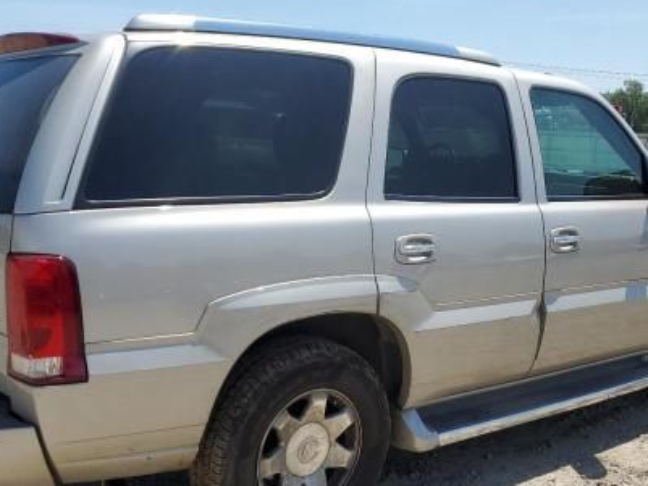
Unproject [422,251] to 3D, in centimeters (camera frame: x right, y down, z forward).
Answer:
(40, 3, 324)

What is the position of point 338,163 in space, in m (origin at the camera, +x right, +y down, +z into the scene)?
(0.06, -0.31, 3.11)

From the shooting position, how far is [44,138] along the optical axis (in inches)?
101

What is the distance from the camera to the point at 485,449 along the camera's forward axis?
13.9 ft

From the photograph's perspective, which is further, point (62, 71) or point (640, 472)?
point (640, 472)

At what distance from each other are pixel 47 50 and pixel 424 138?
1.58 meters

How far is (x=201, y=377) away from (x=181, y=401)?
0.11 m

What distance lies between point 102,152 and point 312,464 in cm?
147

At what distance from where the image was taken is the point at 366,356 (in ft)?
11.0

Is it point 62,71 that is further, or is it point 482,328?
point 482,328

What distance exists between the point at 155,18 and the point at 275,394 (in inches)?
56.5

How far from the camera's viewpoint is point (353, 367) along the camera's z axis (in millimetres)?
3110

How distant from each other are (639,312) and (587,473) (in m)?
0.93

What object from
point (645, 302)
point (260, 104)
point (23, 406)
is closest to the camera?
point (23, 406)

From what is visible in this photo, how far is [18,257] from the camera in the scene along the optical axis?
2.42 m

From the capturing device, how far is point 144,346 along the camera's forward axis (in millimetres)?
2578

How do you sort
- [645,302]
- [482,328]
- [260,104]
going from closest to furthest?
1. [260,104]
2. [482,328]
3. [645,302]

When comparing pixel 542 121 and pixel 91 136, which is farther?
pixel 542 121

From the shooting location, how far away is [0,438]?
8.05 ft

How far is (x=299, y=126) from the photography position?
3.06 meters

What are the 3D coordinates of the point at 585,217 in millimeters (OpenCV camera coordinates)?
(1298, -127, 3923)

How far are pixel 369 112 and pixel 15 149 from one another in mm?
1372

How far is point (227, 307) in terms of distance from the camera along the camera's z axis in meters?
2.72
